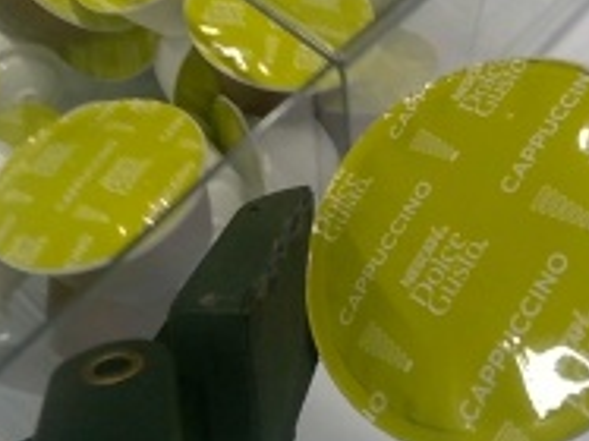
What's the depth to the point at (64,155) in centimetres? Roughly is fine. Tell me briefly. Answer: Maybe 18 centimeters.
How far off is the point at (388,20) from whoever took this picture in centimetres? Roughly is fine. Answer in a sentence. Answer: It's roughly 16 centimeters from the lens.
Is the point at (247,335) less than 3 centimeters out from the lens? Answer: No.
If you measured from the camera, would the point at (240,146) or the point at (218,133) be closer? Answer in a sentence. Answer: I'd say the point at (240,146).
what depth is the point at (51,231) at
Use centimetres. Roughly is fine. Answer in a sentence. Answer: It's 16 centimeters away.
